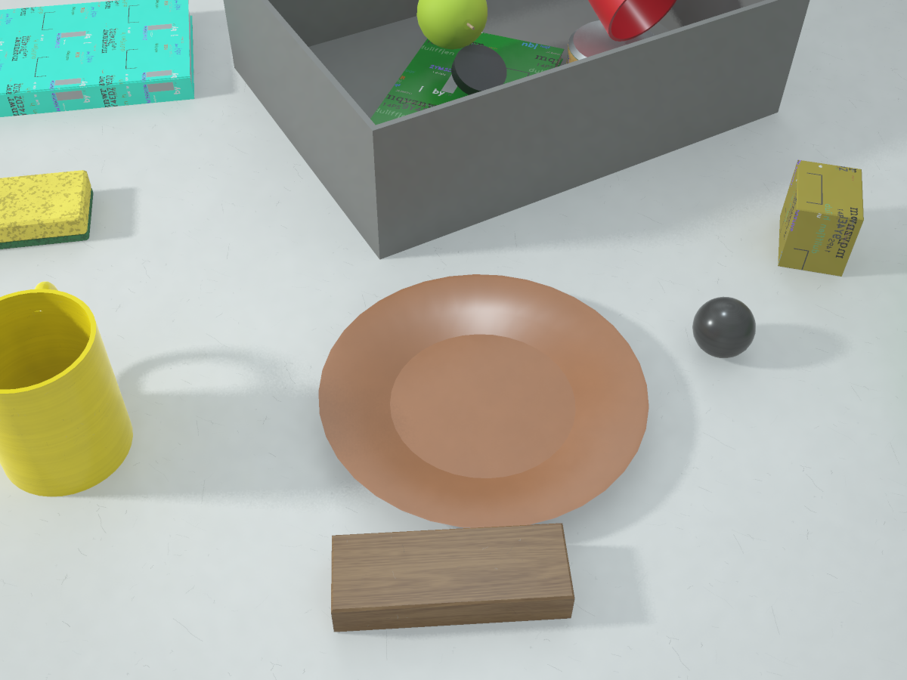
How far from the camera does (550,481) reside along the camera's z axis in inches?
25.70

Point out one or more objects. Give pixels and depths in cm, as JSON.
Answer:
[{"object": "ball", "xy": [724, 327], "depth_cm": 70.8}, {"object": "box", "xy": [821, 217], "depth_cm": 76.1}]

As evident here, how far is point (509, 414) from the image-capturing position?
697mm

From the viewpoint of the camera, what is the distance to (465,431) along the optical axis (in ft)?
2.25

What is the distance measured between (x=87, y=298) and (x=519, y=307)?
1.044 ft

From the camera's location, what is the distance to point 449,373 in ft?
2.37

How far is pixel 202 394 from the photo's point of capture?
71.1 cm

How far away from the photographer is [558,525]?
61.4 centimetres

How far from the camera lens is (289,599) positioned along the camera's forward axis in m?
0.61

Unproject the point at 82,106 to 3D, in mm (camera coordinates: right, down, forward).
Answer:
(-329, -207, 930)

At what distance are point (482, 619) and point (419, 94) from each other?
50.6cm

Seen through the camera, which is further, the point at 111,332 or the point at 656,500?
the point at 111,332

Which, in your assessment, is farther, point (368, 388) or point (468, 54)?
point (468, 54)

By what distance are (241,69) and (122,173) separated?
0.16m

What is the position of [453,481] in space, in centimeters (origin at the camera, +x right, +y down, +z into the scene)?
(0.0, 8.9, 65.7)

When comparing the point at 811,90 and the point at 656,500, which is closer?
the point at 656,500

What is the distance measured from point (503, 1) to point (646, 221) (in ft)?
1.15

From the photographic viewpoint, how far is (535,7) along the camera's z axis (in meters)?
1.05
